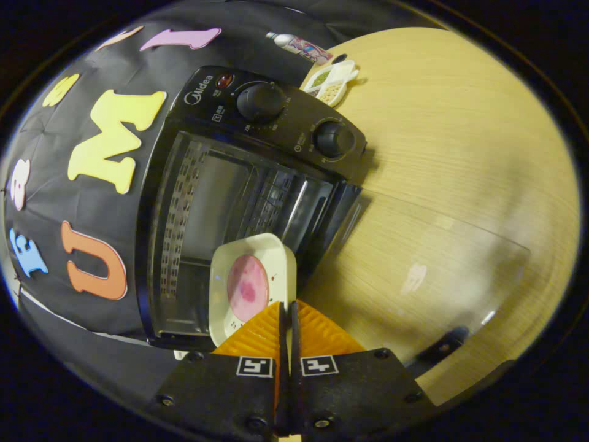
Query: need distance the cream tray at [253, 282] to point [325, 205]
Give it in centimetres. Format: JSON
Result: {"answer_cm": 11.6}
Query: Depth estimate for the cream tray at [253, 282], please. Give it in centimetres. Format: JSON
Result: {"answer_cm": 18.1}
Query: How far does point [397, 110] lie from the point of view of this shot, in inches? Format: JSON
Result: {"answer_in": 7.1}
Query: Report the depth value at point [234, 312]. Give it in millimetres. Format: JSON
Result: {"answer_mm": 191}
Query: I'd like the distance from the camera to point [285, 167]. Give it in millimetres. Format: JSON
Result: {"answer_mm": 171}
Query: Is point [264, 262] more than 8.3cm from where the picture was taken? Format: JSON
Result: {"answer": true}
